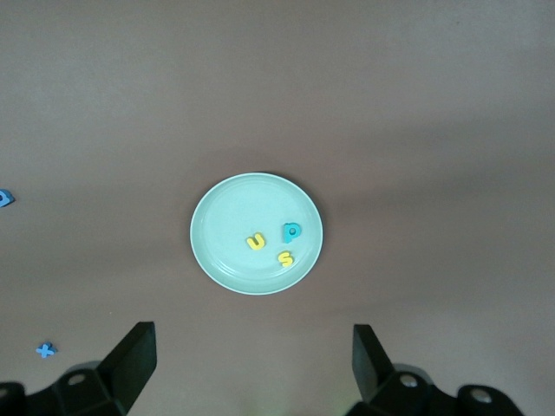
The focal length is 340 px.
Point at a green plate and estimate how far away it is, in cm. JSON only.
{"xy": [224, 224], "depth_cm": 51.5}
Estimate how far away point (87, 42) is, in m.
0.435
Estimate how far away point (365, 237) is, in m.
0.532
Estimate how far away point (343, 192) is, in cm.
50.7
